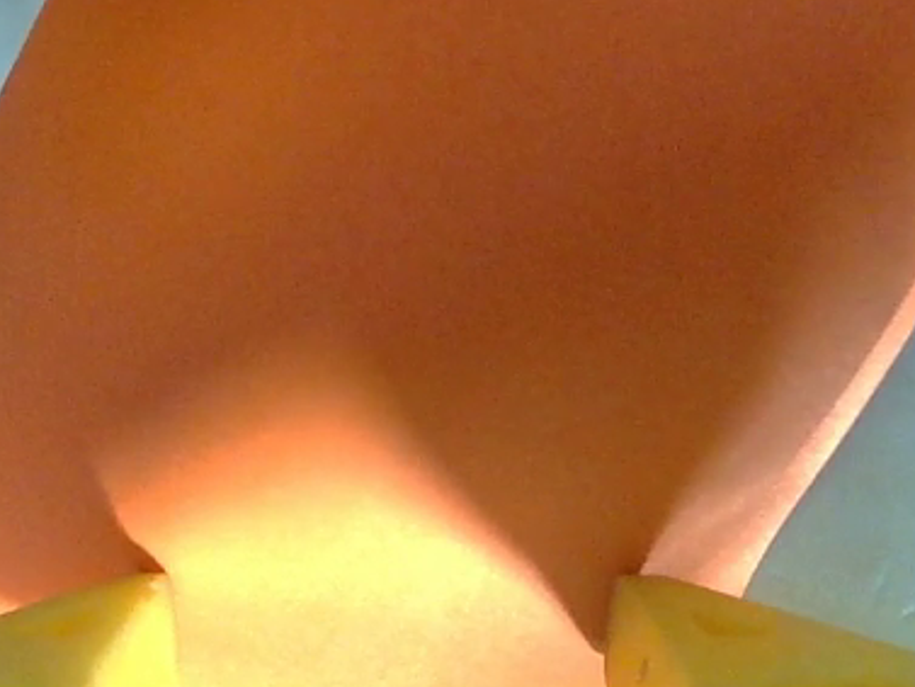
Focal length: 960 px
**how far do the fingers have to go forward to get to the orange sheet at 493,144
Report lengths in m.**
0.020

